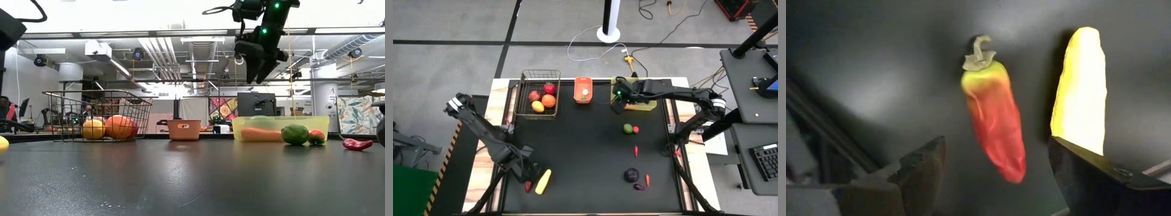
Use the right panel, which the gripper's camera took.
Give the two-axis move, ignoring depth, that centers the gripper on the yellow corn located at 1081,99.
3 in right / 0 in up

